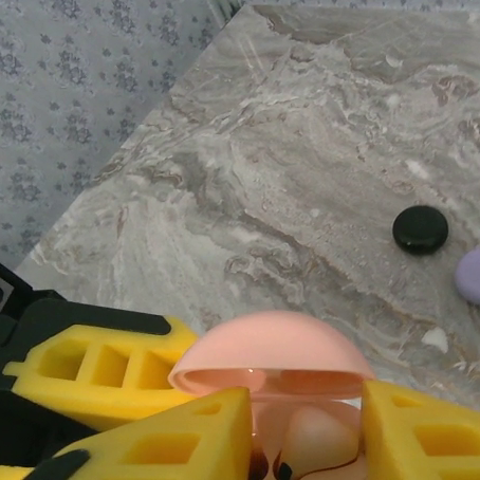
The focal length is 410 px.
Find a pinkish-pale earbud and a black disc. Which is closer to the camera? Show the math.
Pinkish-pale earbud: at (316, 432), depth: about 8.9 cm
Black disc: at (421, 228), depth: about 36.7 cm
Compare the depths: 8.9 < 36.7
Closer to the camera: pinkish-pale earbud
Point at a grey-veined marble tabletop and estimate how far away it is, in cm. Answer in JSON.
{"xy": [311, 131], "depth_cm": 50.2}
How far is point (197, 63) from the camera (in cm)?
66.7
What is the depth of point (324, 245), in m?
0.41
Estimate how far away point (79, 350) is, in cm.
10.9
